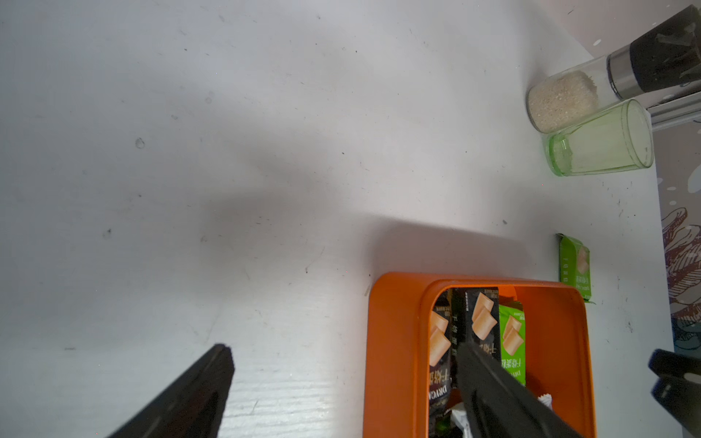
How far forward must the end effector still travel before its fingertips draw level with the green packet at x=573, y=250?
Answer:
7.5 in
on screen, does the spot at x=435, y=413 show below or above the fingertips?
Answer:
below
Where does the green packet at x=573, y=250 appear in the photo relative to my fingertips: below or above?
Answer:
above
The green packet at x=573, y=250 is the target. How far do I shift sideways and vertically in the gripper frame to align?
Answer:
right 11.1 in and down 3.4 in
